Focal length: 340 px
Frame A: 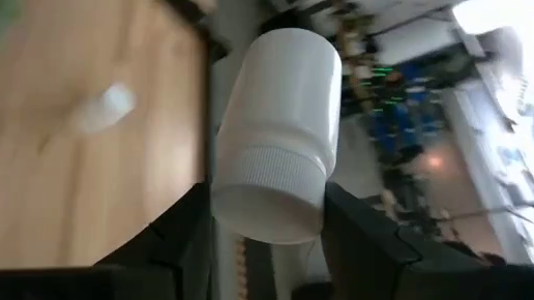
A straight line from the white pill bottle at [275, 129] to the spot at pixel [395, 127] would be 15.9ft long.
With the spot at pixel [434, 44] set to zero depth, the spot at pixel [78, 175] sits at -13.1ft.
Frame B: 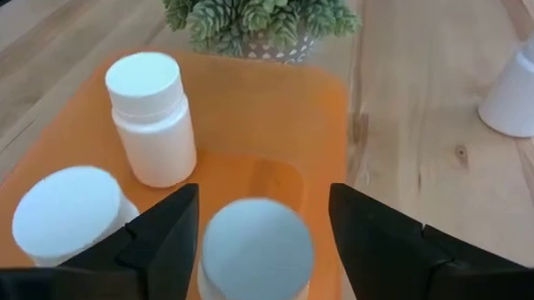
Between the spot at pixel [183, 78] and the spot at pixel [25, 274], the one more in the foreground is the spot at pixel [25, 274].
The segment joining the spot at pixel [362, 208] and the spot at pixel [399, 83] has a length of 0.7ft.
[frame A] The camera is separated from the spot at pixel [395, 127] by 15.2ft.
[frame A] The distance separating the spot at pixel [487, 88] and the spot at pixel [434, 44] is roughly 2.7ft.
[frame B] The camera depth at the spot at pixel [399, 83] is 0.9ft.
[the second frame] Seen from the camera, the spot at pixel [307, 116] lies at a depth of 0.6ft.
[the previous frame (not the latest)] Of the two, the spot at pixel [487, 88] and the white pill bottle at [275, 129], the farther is the spot at pixel [487, 88].
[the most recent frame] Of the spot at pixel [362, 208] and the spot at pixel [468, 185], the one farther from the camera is the spot at pixel [468, 185].
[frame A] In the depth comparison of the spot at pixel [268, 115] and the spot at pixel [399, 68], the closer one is the spot at pixel [268, 115].
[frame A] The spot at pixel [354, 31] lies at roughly 12.8ft from the camera.
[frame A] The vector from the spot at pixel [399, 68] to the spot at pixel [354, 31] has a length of 3.3ft.
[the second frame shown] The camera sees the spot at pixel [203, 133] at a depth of 0.7ft.
